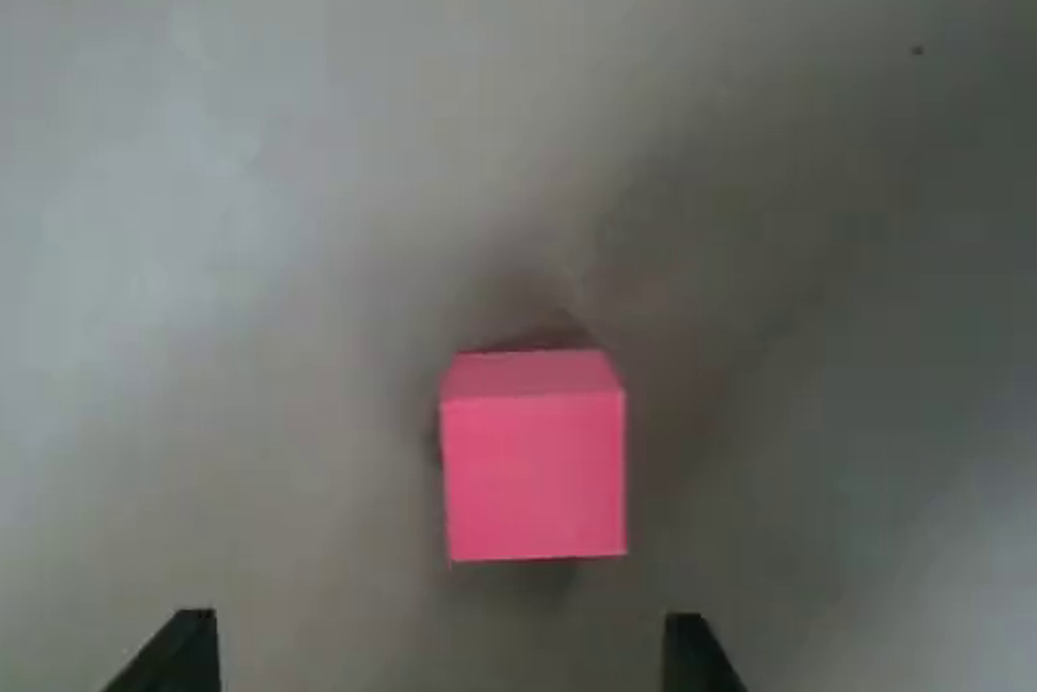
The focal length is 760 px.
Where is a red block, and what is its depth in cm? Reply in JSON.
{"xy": [532, 421], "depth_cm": 23.8}
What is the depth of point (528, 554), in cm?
24.9
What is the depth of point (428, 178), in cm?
28.2
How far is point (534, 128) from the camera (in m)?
0.28
